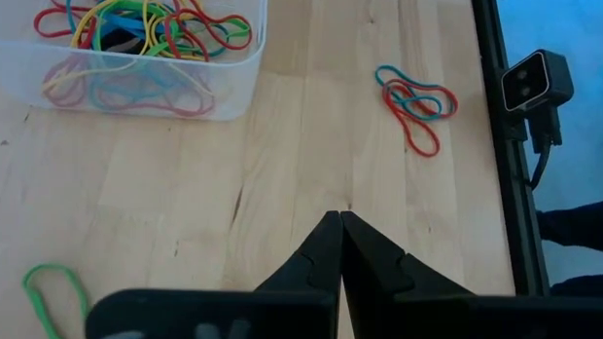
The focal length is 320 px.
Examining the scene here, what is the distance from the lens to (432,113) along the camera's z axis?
297mm

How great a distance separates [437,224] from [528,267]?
0.274 feet

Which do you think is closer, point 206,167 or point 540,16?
point 206,167

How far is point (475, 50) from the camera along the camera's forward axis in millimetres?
338

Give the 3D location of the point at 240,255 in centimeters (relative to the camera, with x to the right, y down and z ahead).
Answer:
(-4.3, 6.1, 22.4)

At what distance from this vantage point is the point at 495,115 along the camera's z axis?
31.2 centimetres

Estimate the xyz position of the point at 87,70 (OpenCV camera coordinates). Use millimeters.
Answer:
(-130, -60, 189)

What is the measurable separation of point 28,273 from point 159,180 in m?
0.096

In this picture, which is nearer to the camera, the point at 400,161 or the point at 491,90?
the point at 400,161

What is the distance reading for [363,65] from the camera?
0.303 meters

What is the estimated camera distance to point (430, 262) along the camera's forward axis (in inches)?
9.74

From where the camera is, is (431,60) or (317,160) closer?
(317,160)

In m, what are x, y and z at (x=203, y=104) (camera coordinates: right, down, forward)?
(-0.073, -0.049, 0.236)

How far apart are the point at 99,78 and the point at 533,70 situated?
1.129ft

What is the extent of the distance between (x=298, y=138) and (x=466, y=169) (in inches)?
6.11

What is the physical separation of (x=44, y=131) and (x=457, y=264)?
0.332m

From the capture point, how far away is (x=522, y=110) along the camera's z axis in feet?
0.936

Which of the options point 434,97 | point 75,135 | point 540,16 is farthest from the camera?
point 540,16

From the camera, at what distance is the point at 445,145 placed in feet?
0.946

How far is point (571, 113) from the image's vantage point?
4.685ft

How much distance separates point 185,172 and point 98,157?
0.063 meters

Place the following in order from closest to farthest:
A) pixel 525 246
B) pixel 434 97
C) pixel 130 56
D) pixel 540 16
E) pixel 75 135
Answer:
pixel 130 56
pixel 75 135
pixel 525 246
pixel 434 97
pixel 540 16

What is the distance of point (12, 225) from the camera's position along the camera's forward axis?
0.673 ft
